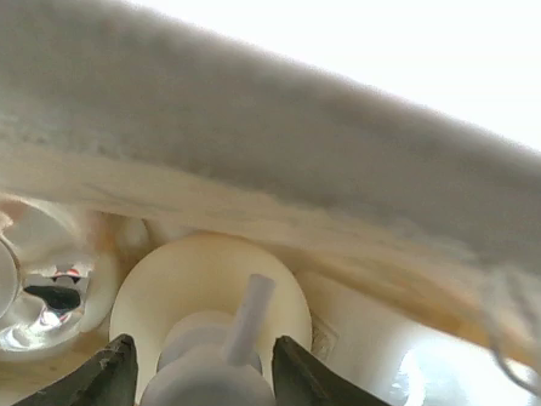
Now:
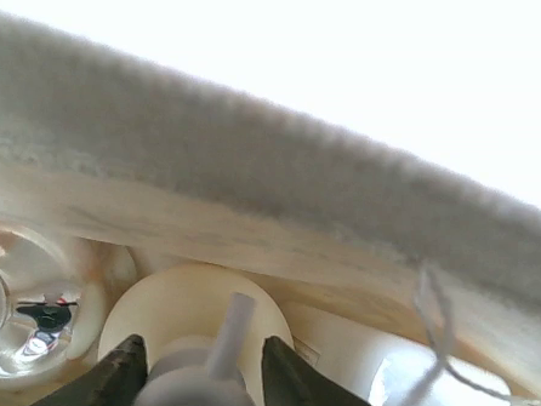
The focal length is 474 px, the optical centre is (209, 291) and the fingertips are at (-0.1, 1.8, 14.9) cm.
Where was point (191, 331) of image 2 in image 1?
[207, 306]
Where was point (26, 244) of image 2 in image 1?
[35, 213]
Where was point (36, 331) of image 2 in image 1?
[49, 304]
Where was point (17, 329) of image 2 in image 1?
[30, 302]
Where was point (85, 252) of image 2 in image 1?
[97, 221]
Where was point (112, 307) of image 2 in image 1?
[124, 278]
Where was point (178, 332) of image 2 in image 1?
[194, 307]
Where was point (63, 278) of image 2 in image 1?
[75, 247]
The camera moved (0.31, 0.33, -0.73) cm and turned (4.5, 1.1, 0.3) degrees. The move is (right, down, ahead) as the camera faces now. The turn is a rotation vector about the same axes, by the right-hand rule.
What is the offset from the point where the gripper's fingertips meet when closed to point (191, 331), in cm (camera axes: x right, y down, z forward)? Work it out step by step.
Same point in image 1: (207, 306)
Lens distortion: small
With the camera's turn undone = (207, 306) rotated by (-4.5, -1.1, -0.3) degrees = (198, 343)
Disparity in y = 343 - 331 = 12 px
Pixels from centre = 343 - 291 = 52 px
Depth = (focal length * move down - pixels from centre * move ahead) / disparity = (474 * 0.33 - 52 * (-0.73)) / 12 = (156.42 - (-37.96)) / 12 = 194.38 / 12 = 16.2 cm
Right of the camera = (x - centre x) * depth / focal length = (191 - 209) * 16.2 / 474 = -0.6 cm
Down from the camera = (y - centre y) * depth / focal length = (331 - 291) * 16.2 / 474 = 1.4 cm
Offset = (right, down, depth) - fingertips = (-0.6, 1.4, 16.2) - (-0.1, 1.8, 14.9) = (-0.5, -0.4, 1.3) cm
Between the fingers? maybe
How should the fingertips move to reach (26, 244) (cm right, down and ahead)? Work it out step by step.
Same point in image 1: (35, 213)
Lens distortion: small
With the camera's turn undone = (35, 213) rotated by (-4.5, -1.1, -0.3) degrees = (26, 251)
Disparity in y = 251 - 244 = 7 px, too small to triangulate
Depth: about 16.1 cm
Right of the camera = (x - centre x) * depth / focal length = (26 - 209) * 16.1 / 474 = -6.2 cm
Down from the camera = (y - centre y) * depth / focal length = (244 - 291) * 16.1 / 474 = -1.6 cm
Offset = (right, down, depth) - fingertips = (-6.2, -1.6, 16.1) - (-0.1, 1.8, 14.9) = (-6.1, -3.4, 1.2) cm
Between the fingers? no
